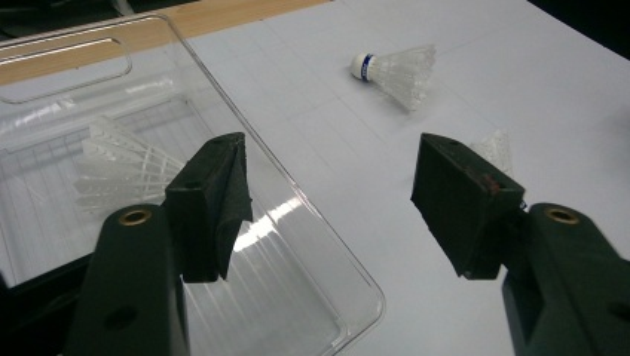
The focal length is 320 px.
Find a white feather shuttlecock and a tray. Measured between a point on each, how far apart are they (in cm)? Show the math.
White feather shuttlecock: pixel (128, 171), depth: about 19.5 cm
Tray: pixel (296, 303), depth: about 20.8 cm
Gap in the image plane: about 13.2 cm
Depth gap = 20.8 - 19.5 = 1.3 cm
Straight-line distance = sqrt(gap in the image plane^2 + depth gap^2) = sqrt(13.2^2 + 1.3^2) = 13.3 cm
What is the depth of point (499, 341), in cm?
21.1
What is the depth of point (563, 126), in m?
0.34
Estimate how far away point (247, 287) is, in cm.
21.0
